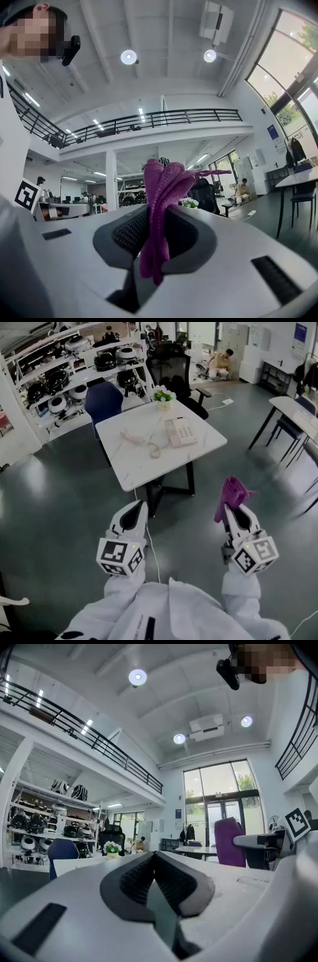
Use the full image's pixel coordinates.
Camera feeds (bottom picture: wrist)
Question: Identify the one closer to the camera: the purple cloth seen at x=230, y=841 or the surface at x=183, y=821.
Answer: the purple cloth seen at x=230, y=841

Question: What's the distance from my viewpoint to the surface at x=79, y=844?
Answer: That's 5.4 ft.

Question: In this picture, how far from the camera is the surface at x=146, y=776?
Answer: About 13.4 ft from the camera.

